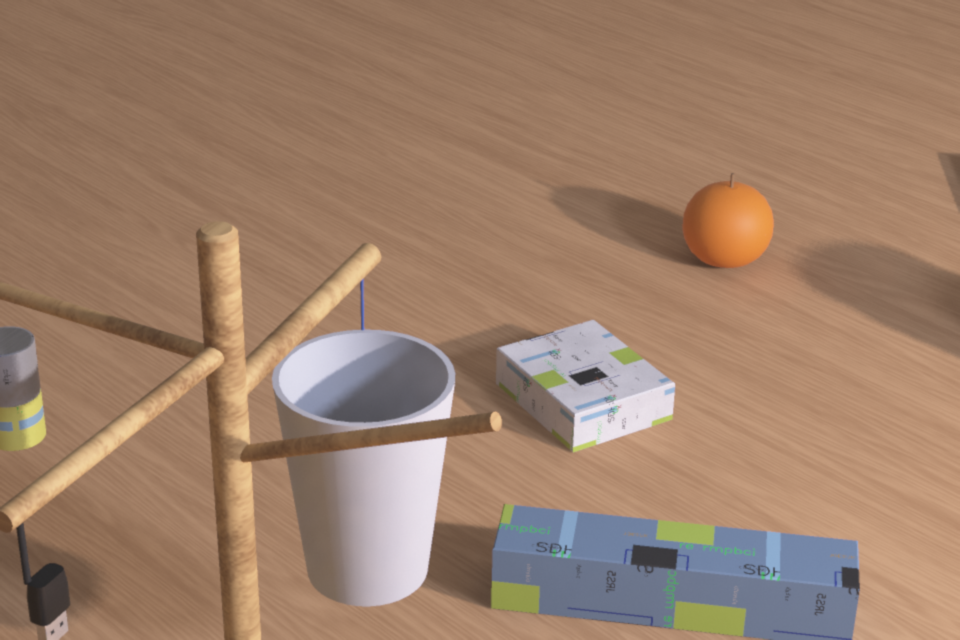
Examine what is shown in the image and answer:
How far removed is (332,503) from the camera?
80.1 cm

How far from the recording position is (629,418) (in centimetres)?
109.2

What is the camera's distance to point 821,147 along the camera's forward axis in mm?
1465

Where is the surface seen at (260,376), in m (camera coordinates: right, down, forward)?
(-0.091, 0.024, 0.755)

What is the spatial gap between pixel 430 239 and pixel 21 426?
21.51 inches

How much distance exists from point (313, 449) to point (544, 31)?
100.7 centimetres

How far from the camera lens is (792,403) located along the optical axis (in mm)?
1132

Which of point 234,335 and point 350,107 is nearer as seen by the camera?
point 234,335

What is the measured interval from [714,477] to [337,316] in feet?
0.970

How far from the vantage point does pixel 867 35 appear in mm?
1683

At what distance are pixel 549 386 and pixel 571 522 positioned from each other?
0.154m

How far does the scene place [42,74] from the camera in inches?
61.80

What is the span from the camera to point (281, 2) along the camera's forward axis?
5.685 feet

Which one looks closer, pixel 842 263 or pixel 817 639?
pixel 817 639

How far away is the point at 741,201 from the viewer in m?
1.252

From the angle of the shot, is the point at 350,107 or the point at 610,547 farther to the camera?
the point at 350,107

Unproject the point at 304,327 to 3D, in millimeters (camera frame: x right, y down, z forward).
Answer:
(-76, 3, 780)
